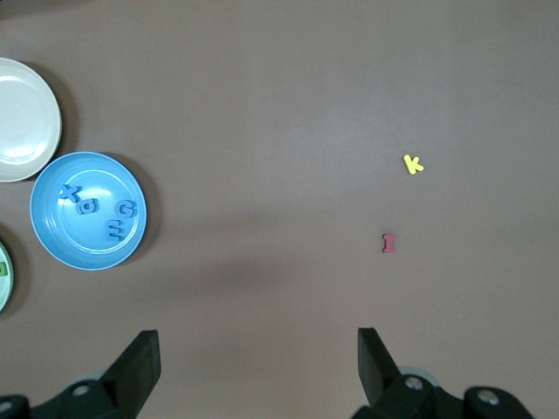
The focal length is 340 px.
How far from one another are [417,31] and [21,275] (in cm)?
78.9

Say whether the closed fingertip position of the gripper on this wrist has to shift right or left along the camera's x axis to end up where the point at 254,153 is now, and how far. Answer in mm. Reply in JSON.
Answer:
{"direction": "left", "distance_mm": 33}

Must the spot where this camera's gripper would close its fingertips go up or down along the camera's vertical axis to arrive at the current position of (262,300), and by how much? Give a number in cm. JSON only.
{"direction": "down", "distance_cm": 9.5}

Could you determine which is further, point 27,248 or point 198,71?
point 27,248

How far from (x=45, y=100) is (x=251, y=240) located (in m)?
0.413

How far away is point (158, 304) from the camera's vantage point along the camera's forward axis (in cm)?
59.1

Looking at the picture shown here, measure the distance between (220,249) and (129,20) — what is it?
1.322 feet

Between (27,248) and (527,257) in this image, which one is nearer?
(527,257)

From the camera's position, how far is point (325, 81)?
541 millimetres

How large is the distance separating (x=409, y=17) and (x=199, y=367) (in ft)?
2.236

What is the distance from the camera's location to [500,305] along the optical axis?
565 millimetres

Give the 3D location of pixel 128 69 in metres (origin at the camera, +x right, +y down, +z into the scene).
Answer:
(-0.251, -0.234, 0.553)

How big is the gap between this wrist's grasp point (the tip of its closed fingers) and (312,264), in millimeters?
414

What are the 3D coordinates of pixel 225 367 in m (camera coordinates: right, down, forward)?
(-0.099, 0.277, 0.598)

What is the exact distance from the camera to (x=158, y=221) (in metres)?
0.576

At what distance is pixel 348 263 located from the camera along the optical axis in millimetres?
569

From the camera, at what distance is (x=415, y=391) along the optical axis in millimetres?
100

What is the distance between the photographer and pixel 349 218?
561mm

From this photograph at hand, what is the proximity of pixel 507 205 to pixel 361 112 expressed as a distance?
0.284 m

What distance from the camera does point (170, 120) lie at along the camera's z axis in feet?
1.832

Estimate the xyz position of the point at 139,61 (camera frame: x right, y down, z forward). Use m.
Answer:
(-0.233, -0.246, 0.551)

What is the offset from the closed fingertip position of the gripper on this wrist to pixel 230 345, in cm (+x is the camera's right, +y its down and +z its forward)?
(-7.9, 17.6, 42.9)

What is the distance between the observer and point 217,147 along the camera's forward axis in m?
0.559

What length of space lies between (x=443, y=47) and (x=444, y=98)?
78 mm

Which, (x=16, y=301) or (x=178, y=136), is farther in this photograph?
(x=16, y=301)
